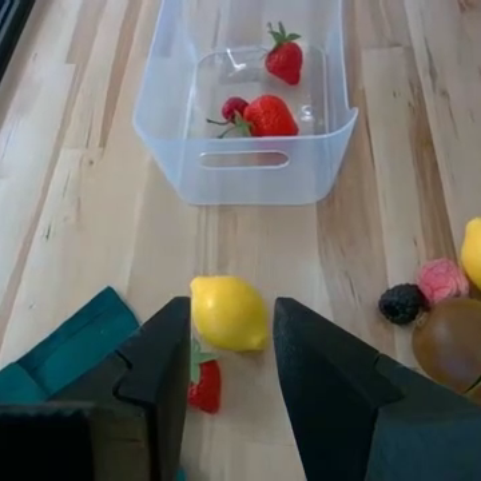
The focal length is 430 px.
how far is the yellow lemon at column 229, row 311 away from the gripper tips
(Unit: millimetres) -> 152 millimetres
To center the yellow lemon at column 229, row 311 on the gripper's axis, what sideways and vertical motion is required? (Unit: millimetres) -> right: 6 millimetres / down: 72 millimetres
